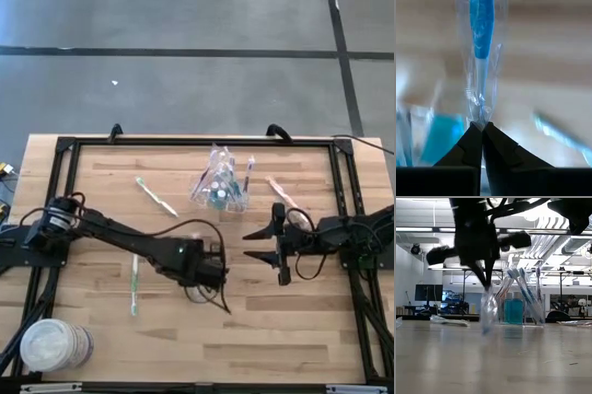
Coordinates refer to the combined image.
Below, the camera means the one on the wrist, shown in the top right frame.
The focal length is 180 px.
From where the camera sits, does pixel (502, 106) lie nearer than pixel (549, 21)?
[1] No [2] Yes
1
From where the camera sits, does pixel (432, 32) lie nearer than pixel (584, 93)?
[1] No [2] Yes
2
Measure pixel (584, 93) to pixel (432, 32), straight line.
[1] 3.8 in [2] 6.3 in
2
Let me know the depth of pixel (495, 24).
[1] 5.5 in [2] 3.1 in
1
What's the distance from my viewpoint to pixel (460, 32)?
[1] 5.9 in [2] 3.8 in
1
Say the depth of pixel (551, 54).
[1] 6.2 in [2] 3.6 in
1
